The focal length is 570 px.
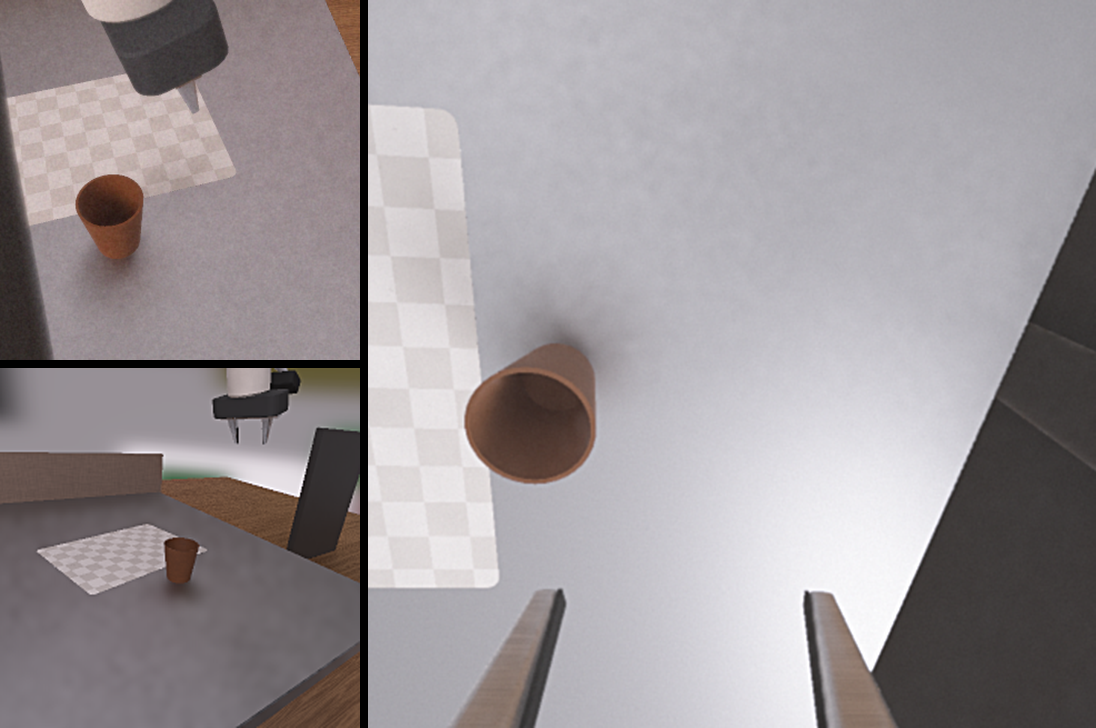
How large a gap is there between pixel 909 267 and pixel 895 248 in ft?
0.058

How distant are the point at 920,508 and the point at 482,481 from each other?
1.119ft

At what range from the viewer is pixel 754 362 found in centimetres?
40.4

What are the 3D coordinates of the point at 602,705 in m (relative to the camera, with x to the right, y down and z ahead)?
(-0.116, 0.304, 0.500)

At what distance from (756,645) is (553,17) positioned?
1.609ft

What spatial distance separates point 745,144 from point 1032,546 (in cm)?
53.3

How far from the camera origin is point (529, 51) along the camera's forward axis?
0.326 m

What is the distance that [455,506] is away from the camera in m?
0.420

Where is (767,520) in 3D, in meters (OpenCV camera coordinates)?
(0.028, 0.125, 0.450)

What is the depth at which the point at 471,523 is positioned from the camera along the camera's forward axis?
426 millimetres

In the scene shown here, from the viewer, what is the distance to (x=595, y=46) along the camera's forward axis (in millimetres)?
329

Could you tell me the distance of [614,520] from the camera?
1.435ft

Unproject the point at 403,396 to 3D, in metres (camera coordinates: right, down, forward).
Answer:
(-0.229, 0.022, 0.388)

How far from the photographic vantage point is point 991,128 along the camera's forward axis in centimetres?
36.6

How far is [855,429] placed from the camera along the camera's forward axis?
1.410 ft

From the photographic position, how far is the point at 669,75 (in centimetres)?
33.8

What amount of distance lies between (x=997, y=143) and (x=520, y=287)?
0.324 meters
